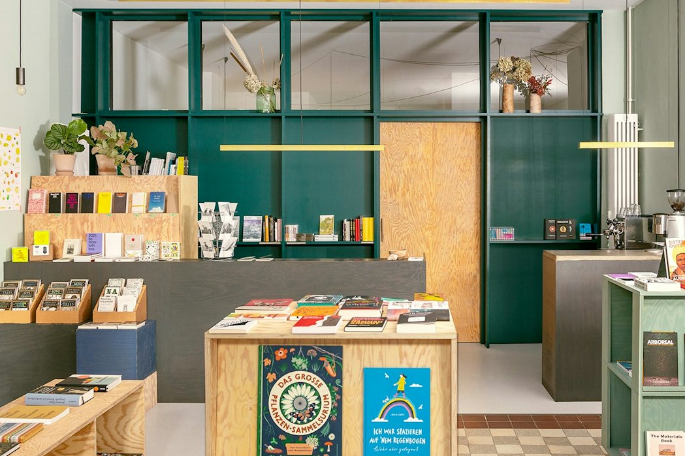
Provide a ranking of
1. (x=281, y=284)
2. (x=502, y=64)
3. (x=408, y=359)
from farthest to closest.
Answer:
1. (x=502, y=64)
2. (x=281, y=284)
3. (x=408, y=359)

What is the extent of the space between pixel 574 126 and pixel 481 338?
2.43m

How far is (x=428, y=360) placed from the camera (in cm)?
243

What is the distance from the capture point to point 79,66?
656 cm

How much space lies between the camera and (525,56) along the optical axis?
6537mm

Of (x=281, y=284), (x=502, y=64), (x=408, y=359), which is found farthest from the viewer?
(x=502, y=64)

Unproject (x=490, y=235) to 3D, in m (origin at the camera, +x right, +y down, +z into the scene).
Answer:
(1.54, 0.07, 6.49)

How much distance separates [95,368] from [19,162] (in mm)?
1808

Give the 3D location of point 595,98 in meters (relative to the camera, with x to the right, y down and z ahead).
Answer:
(2.61, -1.33, 6.30)

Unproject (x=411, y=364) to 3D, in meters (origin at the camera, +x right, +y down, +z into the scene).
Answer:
(0.27, 0.52, 2.45)

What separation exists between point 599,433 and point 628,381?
109 cm

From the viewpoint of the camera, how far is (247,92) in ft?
21.8

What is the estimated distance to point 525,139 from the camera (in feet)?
21.2

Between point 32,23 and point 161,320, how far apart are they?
2697mm

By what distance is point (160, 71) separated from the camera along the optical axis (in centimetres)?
682

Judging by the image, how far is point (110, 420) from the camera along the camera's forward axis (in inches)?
146

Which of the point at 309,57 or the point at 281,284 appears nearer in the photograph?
the point at 281,284

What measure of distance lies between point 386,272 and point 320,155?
195 cm

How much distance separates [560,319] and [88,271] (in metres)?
3.68

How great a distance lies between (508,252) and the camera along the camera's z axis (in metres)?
6.54

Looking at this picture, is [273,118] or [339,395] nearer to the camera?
[339,395]

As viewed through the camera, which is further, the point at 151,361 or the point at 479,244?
the point at 479,244

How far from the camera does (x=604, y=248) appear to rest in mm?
6250
